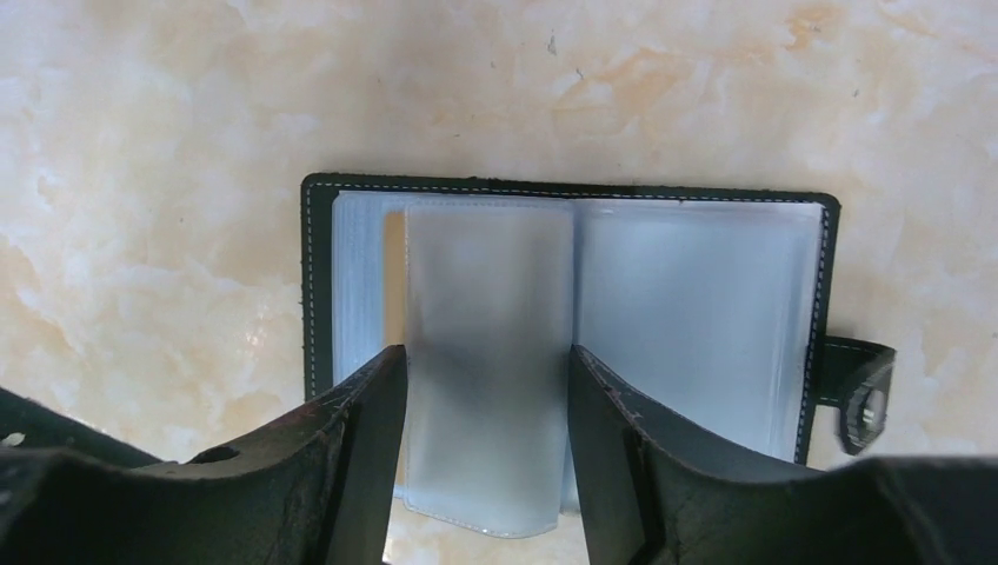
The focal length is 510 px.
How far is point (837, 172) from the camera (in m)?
0.146
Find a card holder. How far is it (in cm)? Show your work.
Pixel: (687, 270)
Opposite edges: (305, 351), (889, 371)
Apparent size = √((889 − 305)² + (371 − 351)²) = 584 px
Actual size ≈ 16.3 cm
Depth = focal length × actual size / apparent size = 510 × 16.3 / 584 = 14.2 cm
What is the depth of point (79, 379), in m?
0.178
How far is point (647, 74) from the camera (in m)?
0.148
